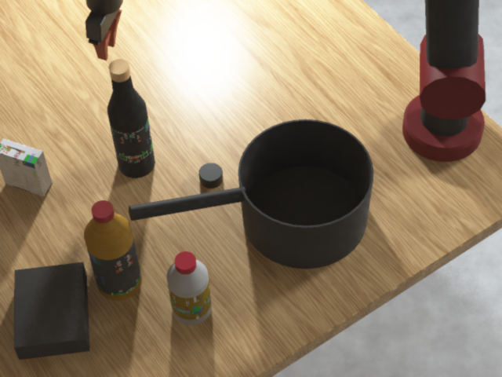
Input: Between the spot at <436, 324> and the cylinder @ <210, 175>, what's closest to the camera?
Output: The cylinder @ <210, 175>
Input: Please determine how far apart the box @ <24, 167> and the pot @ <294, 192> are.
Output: 0.42 meters
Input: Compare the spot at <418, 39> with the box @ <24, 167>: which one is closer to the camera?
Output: The box @ <24, 167>
